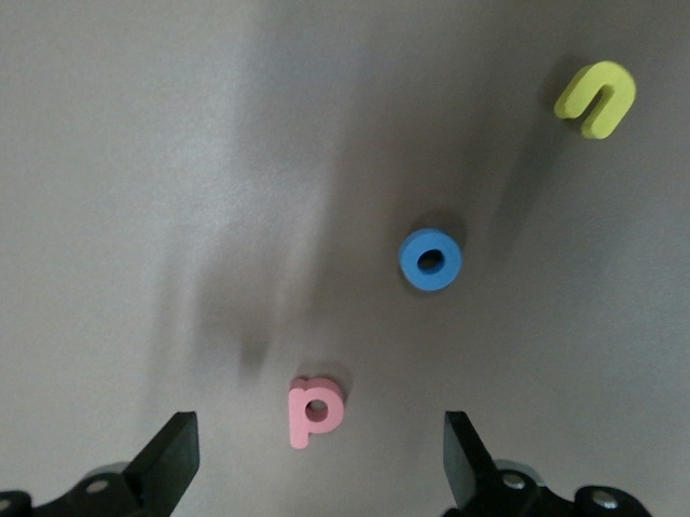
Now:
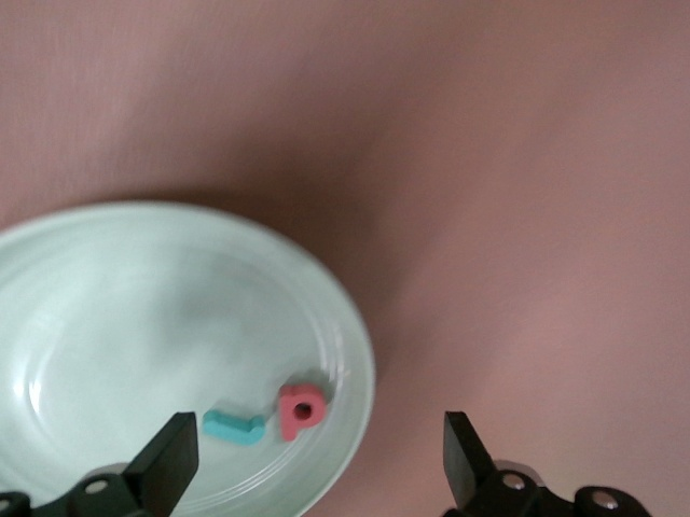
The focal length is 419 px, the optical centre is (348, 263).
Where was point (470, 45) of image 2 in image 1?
[397, 379]
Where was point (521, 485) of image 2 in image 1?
on the gripper
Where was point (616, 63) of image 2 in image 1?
[580, 326]
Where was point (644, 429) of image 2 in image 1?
out of view
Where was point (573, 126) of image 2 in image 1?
[550, 397]
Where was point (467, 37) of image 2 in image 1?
[391, 374]
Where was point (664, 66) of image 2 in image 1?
[649, 303]
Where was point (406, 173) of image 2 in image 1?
[377, 493]
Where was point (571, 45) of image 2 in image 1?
[515, 334]
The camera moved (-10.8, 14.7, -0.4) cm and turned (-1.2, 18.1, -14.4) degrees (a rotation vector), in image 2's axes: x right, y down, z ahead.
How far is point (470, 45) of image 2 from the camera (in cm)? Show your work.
Match in image 1: (397, 379)
Lens distortion: small
Without the rotation = (397, 379) rotated by (1.2, -18.1, 14.4) degrees = (235, 364)
Disparity in y = 364 - 45 = 319 px
Pixels from centre = 364 - 263 = 101 px
Depth = (focal length * move down - pixels from centre * move ahead) / disparity = (419 * 14.7 - 101 * (-0.4)) / 319 = (6159.3 - (-40.4)) / 319 = 6199.7 / 319 = 19.4 cm
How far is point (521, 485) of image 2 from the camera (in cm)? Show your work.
Match in image 1: it moves with the camera, so can't triangulate
Depth ~ 10.2 cm
